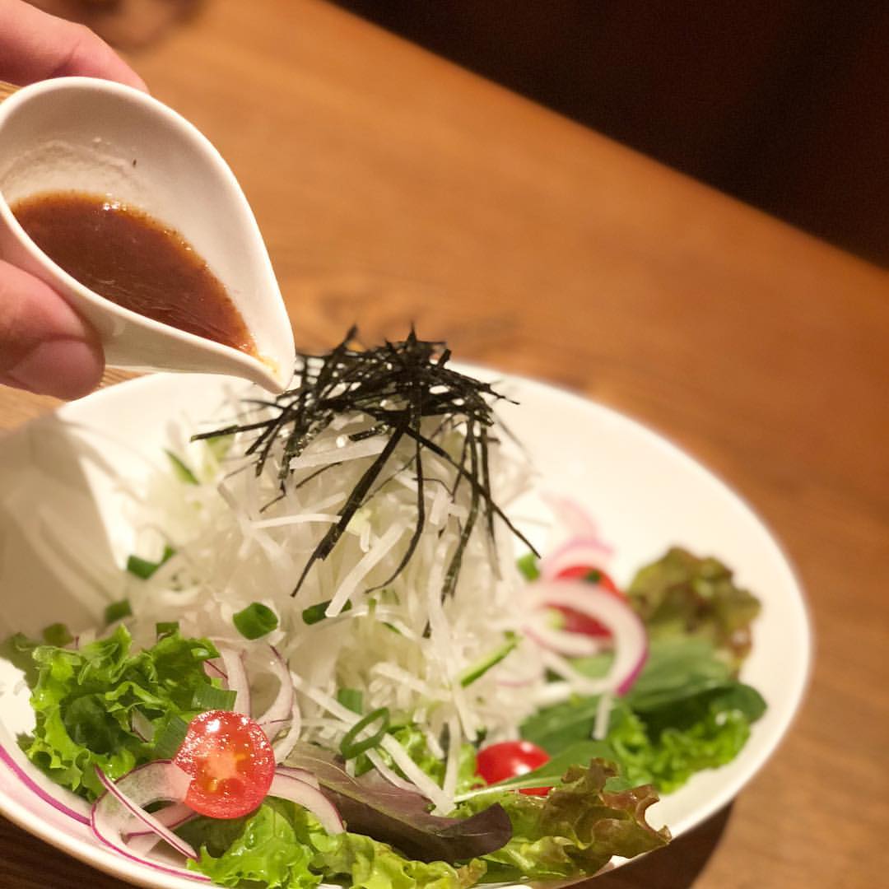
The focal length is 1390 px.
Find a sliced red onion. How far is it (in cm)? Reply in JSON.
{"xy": [607, 616], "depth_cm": 40.5}
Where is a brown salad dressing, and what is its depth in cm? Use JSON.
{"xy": [134, 262], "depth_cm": 30.5}
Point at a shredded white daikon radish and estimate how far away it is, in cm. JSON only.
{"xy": [356, 587], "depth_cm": 33.5}
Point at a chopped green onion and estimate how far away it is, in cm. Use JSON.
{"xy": [488, 660], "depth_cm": 36.0}
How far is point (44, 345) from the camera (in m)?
0.27
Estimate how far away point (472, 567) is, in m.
0.36
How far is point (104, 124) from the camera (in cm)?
30.4
